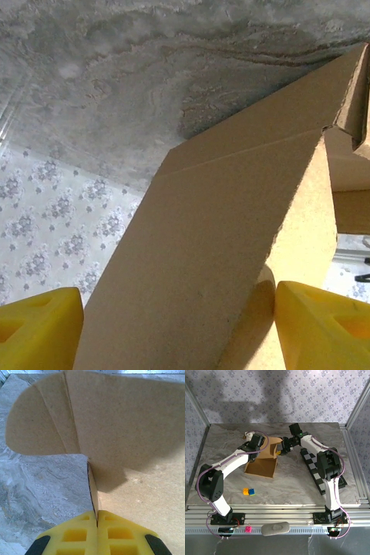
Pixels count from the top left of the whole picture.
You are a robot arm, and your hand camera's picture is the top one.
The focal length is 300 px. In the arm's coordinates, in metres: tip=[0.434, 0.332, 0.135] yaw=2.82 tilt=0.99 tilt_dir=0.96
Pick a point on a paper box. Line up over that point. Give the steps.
Paper box: at (235, 216)
Going straight down, the gripper lands at: (289, 9)
Offset right in the image ≈ 0.011 m (as if seen from straight overhead; perspective puts the point's pixel left of the landing spot)
Offset up in the image ≈ -0.024 m
Image right, in the arm's axes = (cos(yaw), sin(yaw)) = (cos(2.82), sin(2.82)) = (-0.949, 0.316)
Image up, in the arm's axes = (-sin(yaw), cos(yaw)) = (-0.316, -0.949)
Move = offset right × image right + offset up × image up = 0.011 × (-0.949, 0.316) + (-0.024) × (-0.316, -0.949) = (-0.003, 0.026) m
Goal = tip + move = (0.434, 0.332) + (-0.003, 0.026) = (0.431, 0.358) m
Length of the move = √((-0.003)² + 0.026²) = 0.026 m
Lined up already (within 0.02 m)? 0.026 ≥ 0.02, so no
